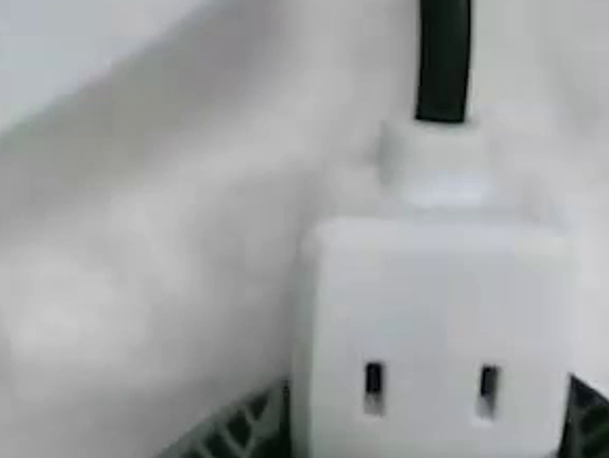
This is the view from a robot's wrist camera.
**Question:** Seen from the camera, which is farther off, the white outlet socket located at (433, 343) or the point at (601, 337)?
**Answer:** the point at (601, 337)

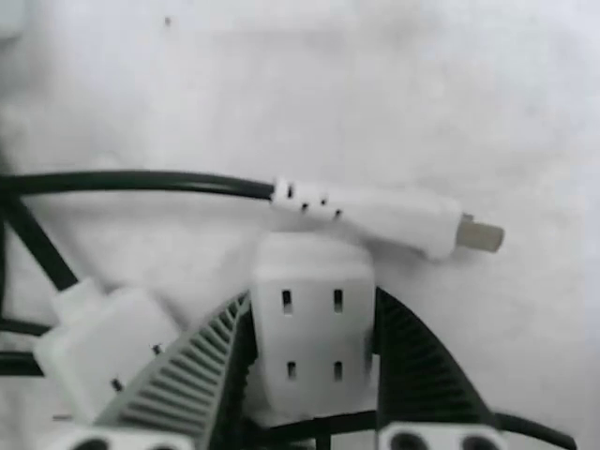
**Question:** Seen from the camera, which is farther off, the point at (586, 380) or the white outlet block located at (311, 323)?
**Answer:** the point at (586, 380)

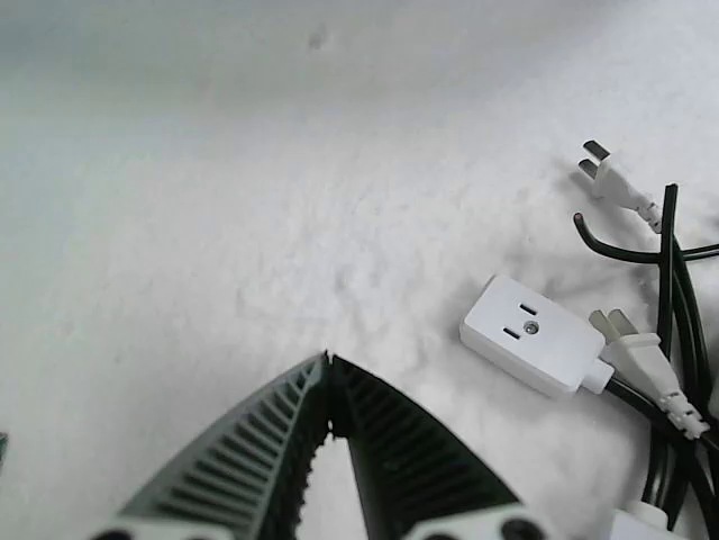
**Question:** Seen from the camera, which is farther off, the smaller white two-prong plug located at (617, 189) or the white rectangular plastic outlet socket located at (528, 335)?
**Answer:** the smaller white two-prong plug

